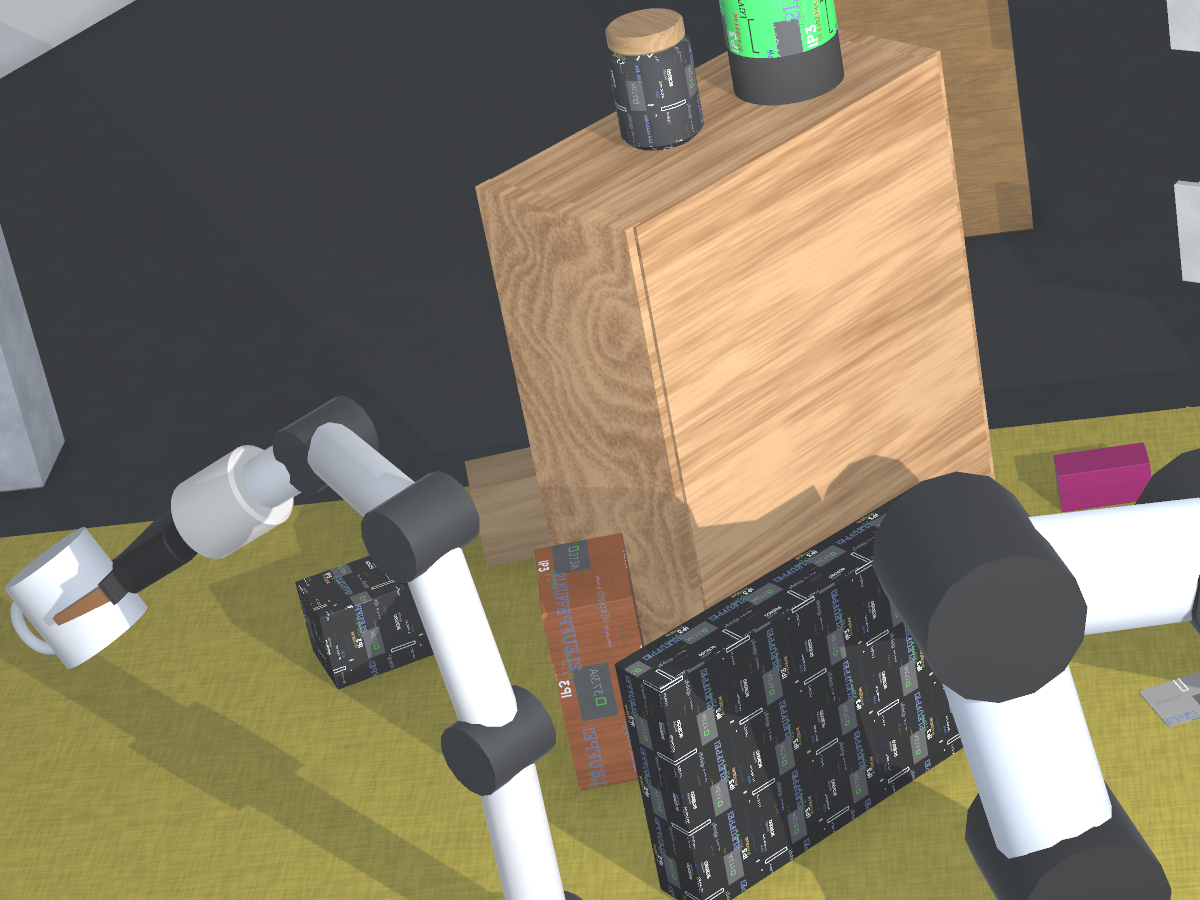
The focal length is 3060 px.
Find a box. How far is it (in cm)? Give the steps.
Location: (361, 622)
Endpoints: (341, 565), (381, 673)
Size in the image = √((381 - 341)² + (673 - 565)²) = 115 px
True size ≈ 9.7 cm
Distance from the camera = focal length × true size / size in the image = 3060 × 9.7 / 115 = 258.1 cm
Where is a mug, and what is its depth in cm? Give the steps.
Location: (62, 589)
Endpoints: (35, 560), (103, 647)
Size in the image = √((103 - 35)² + (647 - 560)²) = 110 px
True size ≈ 8.8 cm
Distance from the camera = focal length × true size / size in the image = 3060 × 8.8 / 110 = 244.8 cm
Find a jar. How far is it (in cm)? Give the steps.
Location: (653, 79)
Endpoints: (612, 86), (694, 72)
Size in the image = √((694 - 612)² + (86 - 72)²) = 83 px
True size ≈ 6.3 cm
Distance from the camera = focal length × true size / size in the image = 3060 × 6.3 / 83 = 232.3 cm
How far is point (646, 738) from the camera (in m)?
2.14
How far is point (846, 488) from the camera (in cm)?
247.0
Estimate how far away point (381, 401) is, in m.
4.55
